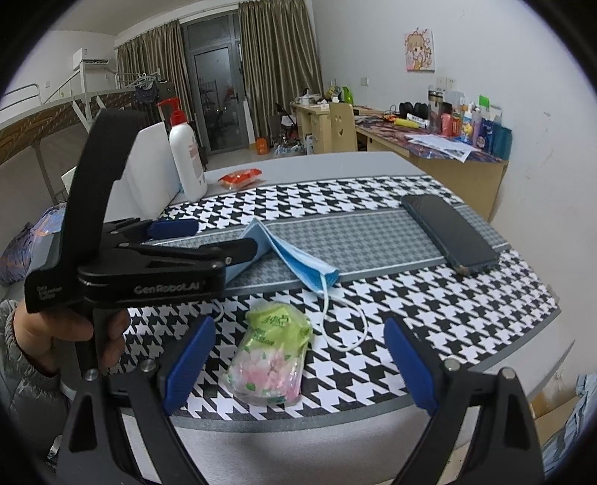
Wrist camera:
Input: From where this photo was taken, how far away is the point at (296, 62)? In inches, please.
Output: 104.4
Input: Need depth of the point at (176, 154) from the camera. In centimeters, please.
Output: 32.1
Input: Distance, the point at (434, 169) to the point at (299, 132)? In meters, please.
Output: 2.462
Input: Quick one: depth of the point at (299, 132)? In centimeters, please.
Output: 264.1
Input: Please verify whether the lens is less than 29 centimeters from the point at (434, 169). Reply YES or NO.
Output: NO
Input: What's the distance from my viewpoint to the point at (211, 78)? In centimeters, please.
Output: 272.9
